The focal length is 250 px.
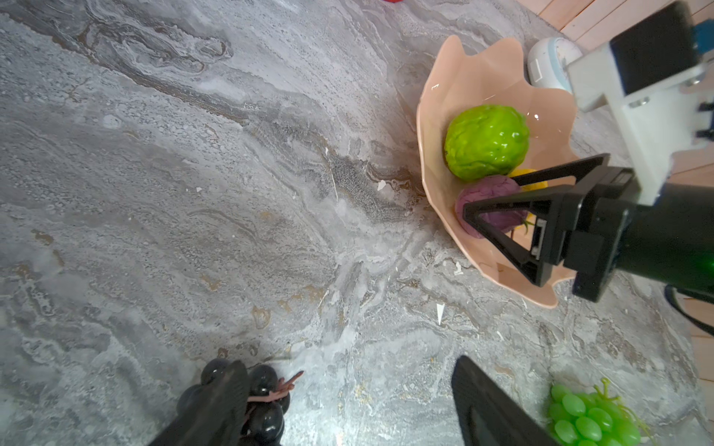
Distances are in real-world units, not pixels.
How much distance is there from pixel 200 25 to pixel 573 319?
510mm

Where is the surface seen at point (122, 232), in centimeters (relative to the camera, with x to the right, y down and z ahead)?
(-15.3, 0.2, 16.8)

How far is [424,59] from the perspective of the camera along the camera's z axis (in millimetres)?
309

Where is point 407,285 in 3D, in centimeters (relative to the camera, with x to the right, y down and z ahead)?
(5.5, 5.1, 24.1)

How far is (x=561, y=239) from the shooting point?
0.523ft

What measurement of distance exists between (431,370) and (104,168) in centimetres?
30.1

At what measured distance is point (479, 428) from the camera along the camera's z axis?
0.077 metres

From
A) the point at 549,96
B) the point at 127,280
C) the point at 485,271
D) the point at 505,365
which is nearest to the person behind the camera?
the point at 127,280

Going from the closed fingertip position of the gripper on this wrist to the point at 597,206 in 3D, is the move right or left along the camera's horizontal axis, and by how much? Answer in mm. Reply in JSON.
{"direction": "right", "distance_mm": 142}

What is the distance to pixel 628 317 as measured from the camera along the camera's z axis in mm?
371

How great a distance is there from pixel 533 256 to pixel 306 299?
0.174 m

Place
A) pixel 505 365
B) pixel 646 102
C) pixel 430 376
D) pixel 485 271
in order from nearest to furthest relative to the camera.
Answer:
pixel 646 102 < pixel 485 271 < pixel 430 376 < pixel 505 365

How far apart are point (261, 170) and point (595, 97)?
0.230 metres

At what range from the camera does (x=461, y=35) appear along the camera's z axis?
0.347 m

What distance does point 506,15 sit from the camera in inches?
15.74

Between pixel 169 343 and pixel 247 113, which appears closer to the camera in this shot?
pixel 169 343

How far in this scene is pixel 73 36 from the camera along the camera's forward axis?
7.03 inches

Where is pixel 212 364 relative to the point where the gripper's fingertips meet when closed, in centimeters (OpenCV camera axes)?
(-8.4, 2.7, 6.1)

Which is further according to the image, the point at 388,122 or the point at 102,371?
the point at 388,122

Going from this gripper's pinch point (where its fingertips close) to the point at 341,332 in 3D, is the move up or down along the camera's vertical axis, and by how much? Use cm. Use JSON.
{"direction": "down", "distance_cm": 3.0}

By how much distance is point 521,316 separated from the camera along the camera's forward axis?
0.951ft

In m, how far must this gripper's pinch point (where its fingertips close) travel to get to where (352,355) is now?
0.125

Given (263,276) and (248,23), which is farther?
(248,23)

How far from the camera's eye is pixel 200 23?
214 mm

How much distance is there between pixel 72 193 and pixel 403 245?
0.825 feet

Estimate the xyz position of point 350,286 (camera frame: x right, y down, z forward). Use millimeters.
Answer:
(1, 47, 220)

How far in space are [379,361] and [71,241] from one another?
23.3 cm
